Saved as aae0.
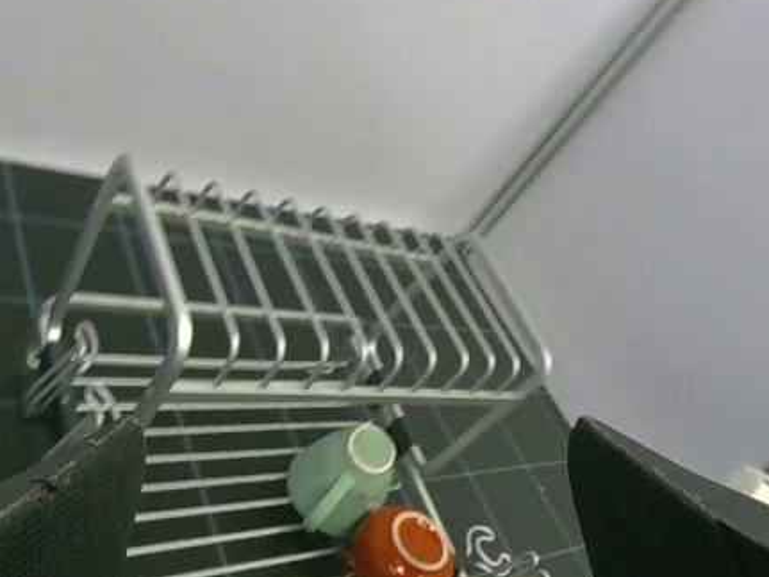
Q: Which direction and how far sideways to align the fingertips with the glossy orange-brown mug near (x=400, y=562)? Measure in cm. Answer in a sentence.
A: For the fingers to line up with the glossy orange-brown mug near (x=400, y=562), the hand should shift 2.6 centimeters to the right.
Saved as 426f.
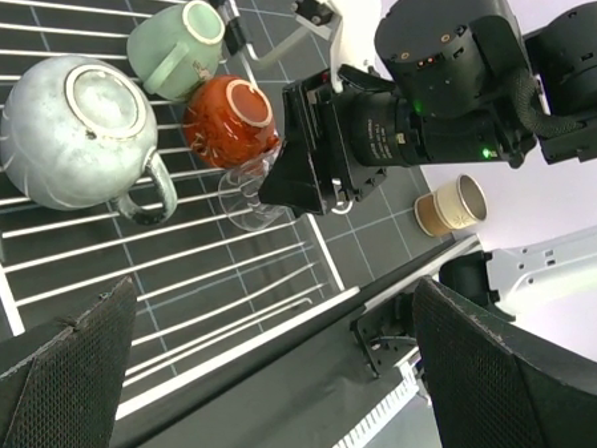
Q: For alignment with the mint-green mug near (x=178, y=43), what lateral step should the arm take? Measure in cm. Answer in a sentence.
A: Taken left-right from the claw, the mint-green mug near (x=178, y=43) is located 8.5 centimeters to the left.
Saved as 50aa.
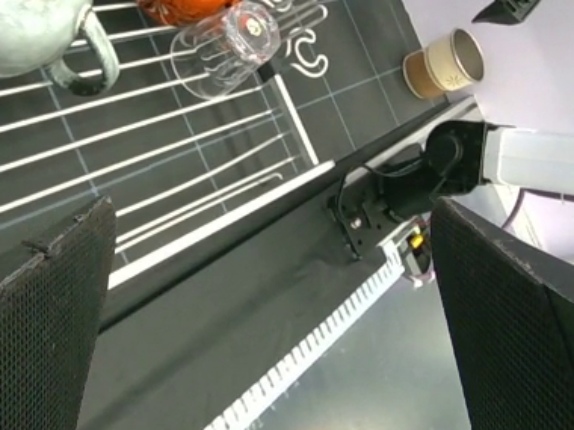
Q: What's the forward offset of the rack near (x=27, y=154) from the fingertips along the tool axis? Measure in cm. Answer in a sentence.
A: The rack near (x=27, y=154) lies ahead of the gripper tips, along the gripper axis, by 18.0 centimeters.
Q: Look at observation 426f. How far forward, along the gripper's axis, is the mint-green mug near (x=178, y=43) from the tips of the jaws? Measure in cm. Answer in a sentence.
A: The approach depth from the fingertips to the mint-green mug near (x=178, y=43) is about 32.6 centimeters.
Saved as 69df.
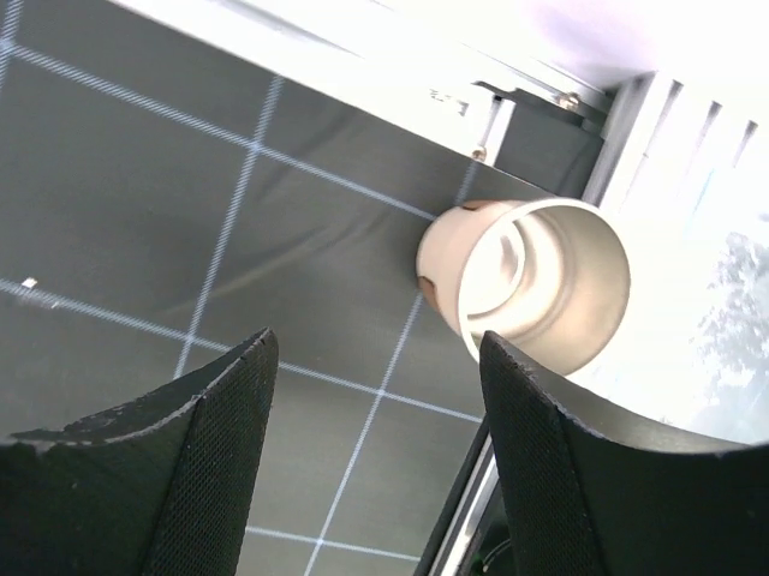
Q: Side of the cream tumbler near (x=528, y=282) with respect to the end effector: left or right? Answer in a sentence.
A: With respect to the fingers, the cream tumbler near (x=528, y=282) is located on the right.
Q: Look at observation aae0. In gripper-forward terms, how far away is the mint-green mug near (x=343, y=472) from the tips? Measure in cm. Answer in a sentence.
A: The mint-green mug near (x=343, y=472) lies ahead of the gripper tips, along the gripper axis, by 19.4 centimeters.
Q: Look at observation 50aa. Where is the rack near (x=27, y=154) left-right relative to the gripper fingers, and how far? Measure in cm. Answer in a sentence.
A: To be in line with the rack near (x=27, y=154), the fingertips should slide 17.7 centimeters to the left.
